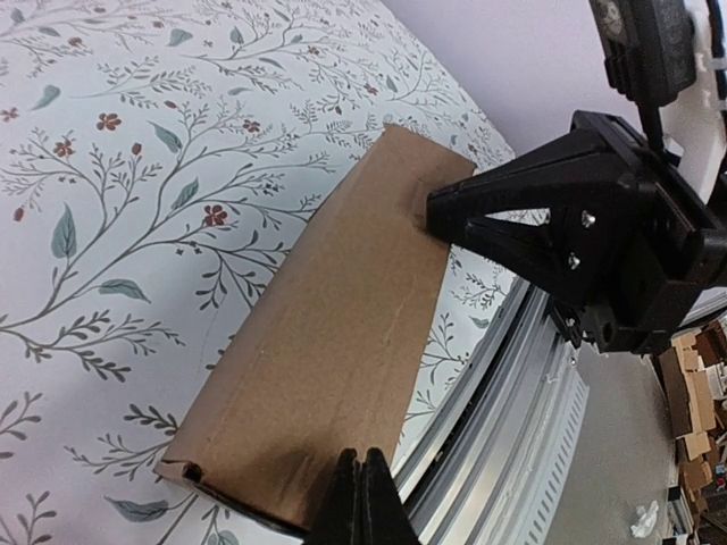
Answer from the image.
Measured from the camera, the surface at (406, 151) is 7 in away.
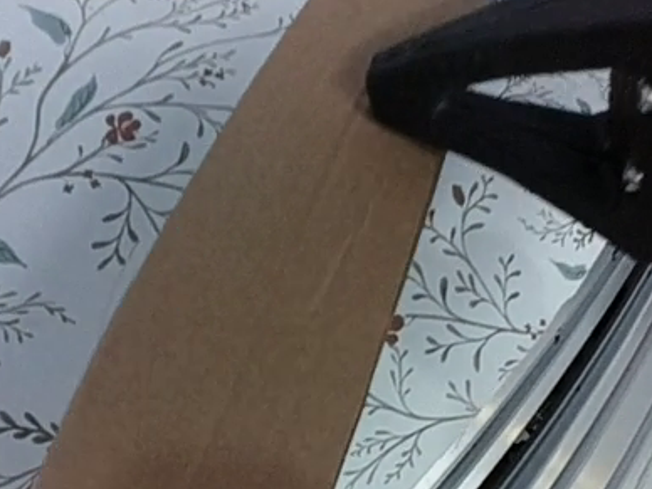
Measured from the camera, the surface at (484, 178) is 11 in away.
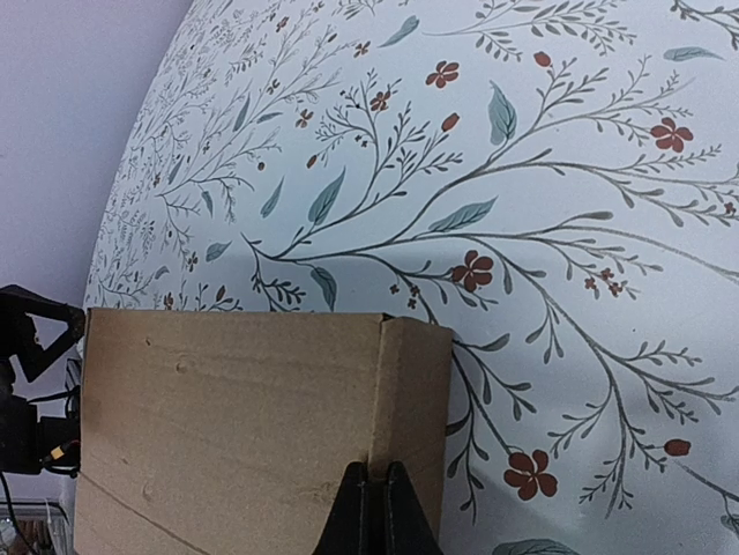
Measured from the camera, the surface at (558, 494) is 4 in away.
